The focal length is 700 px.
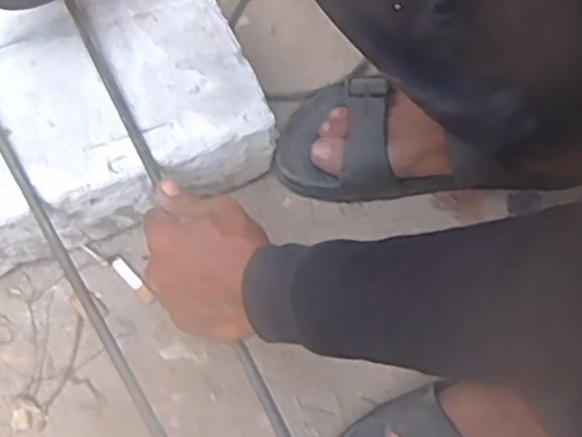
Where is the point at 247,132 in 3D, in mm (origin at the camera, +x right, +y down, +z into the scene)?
(-34, -65, 530)

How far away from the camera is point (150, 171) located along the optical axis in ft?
1.667

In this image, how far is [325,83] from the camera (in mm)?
663

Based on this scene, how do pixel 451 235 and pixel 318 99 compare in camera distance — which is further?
pixel 318 99

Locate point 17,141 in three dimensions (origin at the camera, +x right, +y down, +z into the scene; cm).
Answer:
(-20.5, -5.7, 51.3)

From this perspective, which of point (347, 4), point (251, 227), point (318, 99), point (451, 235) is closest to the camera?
point (451, 235)

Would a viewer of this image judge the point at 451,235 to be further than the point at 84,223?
No

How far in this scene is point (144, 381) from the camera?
54.6 cm

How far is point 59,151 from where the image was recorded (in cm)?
51.0

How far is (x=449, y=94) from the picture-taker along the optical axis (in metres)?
0.457

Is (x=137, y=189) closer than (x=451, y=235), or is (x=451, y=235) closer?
(x=451, y=235)

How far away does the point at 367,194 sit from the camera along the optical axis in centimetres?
61.4

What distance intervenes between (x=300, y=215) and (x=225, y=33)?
0.166 meters

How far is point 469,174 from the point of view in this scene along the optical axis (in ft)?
1.905

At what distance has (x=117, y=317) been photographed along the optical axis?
1.857ft

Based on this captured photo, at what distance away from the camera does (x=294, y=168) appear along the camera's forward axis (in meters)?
0.608

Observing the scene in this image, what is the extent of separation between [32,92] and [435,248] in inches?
13.57

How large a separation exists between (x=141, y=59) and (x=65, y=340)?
23.2cm

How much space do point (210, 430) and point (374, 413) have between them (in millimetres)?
127

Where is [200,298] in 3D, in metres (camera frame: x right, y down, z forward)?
(-0.058, 0.051, 0.447)

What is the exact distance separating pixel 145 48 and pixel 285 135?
14.7cm

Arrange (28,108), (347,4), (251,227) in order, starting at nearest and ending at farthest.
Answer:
(347,4) < (251,227) < (28,108)

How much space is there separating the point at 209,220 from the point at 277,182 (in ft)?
0.579
